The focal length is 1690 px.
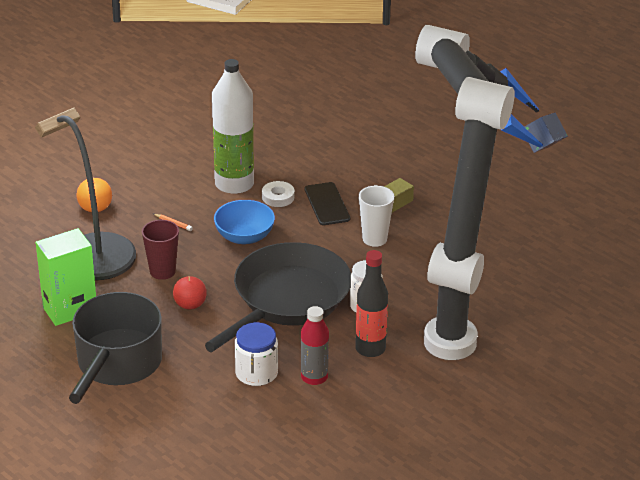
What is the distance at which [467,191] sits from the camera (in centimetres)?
313.8

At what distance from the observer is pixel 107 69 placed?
4146 mm

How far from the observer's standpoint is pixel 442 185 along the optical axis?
12.377 feet

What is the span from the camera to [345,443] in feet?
10.23

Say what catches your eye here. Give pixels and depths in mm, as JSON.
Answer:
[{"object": "pot", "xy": [116, 340], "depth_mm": 3335}, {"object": "box", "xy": [546, 131], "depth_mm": 3543}]

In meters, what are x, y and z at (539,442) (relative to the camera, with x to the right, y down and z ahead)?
(0.407, 0.375, 3.126)

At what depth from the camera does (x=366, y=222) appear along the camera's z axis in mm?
3555

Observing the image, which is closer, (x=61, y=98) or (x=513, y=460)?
(x=513, y=460)

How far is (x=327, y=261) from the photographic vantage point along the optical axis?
3.51 m

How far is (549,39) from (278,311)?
127.8 centimetres

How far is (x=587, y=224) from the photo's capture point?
12.018ft

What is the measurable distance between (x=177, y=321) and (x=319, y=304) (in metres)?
0.29

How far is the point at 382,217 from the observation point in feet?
11.61

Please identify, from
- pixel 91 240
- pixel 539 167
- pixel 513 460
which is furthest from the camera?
pixel 539 167

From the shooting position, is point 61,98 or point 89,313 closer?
point 89,313

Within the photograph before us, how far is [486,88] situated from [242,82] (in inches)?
27.98

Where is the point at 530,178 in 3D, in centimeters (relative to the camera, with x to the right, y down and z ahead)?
(47.4, -13.9, 379.8)

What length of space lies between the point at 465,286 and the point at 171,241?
63.2 cm
